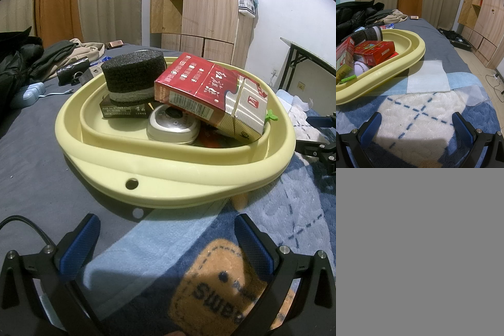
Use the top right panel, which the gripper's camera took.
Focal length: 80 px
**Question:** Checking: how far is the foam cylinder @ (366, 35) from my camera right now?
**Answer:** 6.1 in, roughly.

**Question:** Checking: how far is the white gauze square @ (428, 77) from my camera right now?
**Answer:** 6.0 in, roughly.

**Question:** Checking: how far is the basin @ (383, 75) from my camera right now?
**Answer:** 4.1 in, roughly.

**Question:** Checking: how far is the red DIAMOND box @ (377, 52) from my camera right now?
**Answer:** 4.7 in, roughly.

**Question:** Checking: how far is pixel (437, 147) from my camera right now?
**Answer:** 3.2 in, roughly.

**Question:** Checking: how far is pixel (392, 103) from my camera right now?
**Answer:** 4.6 in, roughly.

